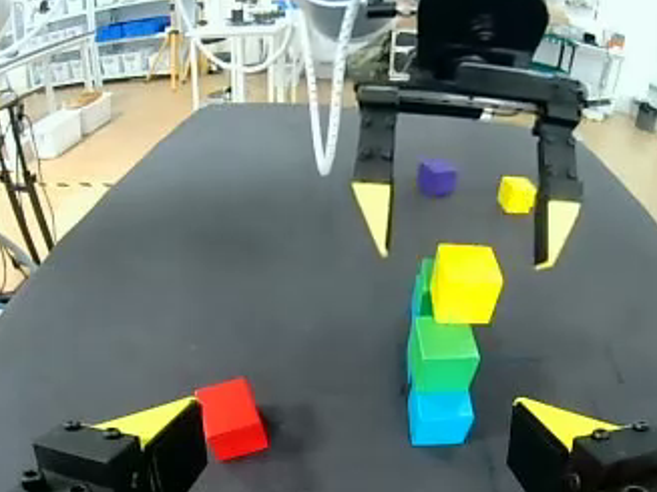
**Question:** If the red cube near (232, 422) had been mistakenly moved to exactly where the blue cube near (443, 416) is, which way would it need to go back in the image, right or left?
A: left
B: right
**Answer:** A: left

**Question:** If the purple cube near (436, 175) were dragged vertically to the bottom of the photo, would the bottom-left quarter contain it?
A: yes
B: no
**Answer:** B: no

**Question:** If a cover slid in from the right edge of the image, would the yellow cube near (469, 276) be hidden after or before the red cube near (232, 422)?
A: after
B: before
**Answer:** B: before

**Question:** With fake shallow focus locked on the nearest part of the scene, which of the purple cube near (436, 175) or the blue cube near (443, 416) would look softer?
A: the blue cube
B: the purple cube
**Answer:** B: the purple cube

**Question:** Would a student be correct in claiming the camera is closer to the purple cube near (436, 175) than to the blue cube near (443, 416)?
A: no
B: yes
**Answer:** A: no

